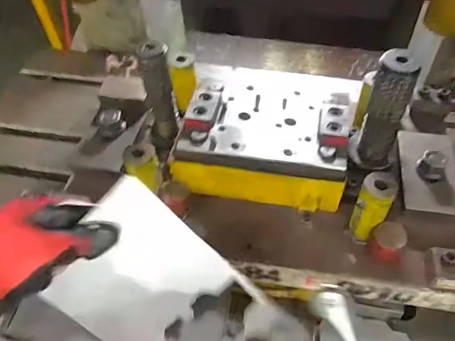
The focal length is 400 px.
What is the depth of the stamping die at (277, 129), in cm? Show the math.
Opposite edges: (172, 152), (346, 178)
Real size ≈ 25.3 cm
Size in pixels = √((346 - 172)² + (178 - 152)²) = 176 px
Distance = focal length × real size / size in pixels = 400 × 25.3 / 176 = 57.5 cm
